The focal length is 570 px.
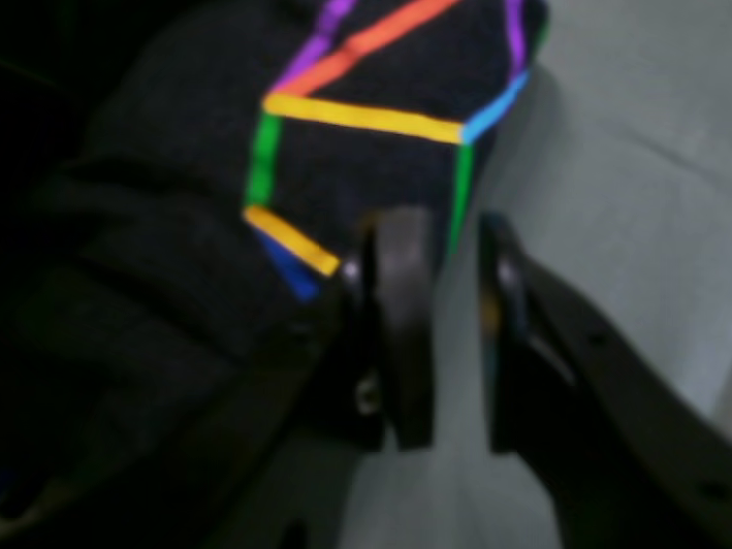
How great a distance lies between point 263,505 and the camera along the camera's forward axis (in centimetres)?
6.3

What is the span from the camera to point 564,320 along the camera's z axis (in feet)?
0.273

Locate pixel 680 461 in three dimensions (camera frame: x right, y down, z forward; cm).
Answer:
(3.3, 2.0, 5.5)

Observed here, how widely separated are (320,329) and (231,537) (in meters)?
0.038

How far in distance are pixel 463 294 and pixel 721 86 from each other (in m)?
0.119

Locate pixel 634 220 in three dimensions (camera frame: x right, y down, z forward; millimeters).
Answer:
(95, -19, 190)

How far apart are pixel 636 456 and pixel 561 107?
169mm

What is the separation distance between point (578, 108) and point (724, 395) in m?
0.114

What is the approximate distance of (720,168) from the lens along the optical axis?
186 mm

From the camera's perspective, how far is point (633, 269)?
0.189m

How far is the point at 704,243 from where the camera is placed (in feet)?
0.607

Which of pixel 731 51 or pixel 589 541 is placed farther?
pixel 731 51

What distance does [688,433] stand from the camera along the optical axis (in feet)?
0.194

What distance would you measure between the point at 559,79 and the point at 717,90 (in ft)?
0.186

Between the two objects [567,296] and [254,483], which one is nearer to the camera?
[254,483]

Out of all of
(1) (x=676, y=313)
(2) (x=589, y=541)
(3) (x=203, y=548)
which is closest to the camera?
(3) (x=203, y=548)

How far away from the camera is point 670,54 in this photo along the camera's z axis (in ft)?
0.631

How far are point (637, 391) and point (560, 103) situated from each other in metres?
0.157

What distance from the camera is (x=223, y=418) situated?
7.2 cm

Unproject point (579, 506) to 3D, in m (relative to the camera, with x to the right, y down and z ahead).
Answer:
(0.030, 0.033, 0.075)

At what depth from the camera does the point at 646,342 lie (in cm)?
18.6

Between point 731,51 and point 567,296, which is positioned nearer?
point 567,296

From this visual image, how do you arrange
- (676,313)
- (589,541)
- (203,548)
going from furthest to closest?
1. (676,313)
2. (589,541)
3. (203,548)
